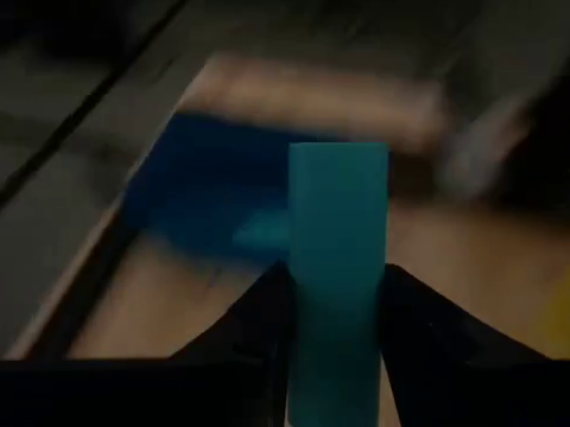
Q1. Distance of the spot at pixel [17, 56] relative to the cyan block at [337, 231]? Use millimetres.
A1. 2528 millimetres

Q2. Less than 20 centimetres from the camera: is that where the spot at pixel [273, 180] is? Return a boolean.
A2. false

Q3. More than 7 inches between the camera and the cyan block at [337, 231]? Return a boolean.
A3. false

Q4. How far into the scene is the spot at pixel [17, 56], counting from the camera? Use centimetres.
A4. 203.6 centimetres

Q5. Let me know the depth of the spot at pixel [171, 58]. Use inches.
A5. 80.7 inches

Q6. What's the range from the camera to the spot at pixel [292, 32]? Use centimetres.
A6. 223.1 centimetres

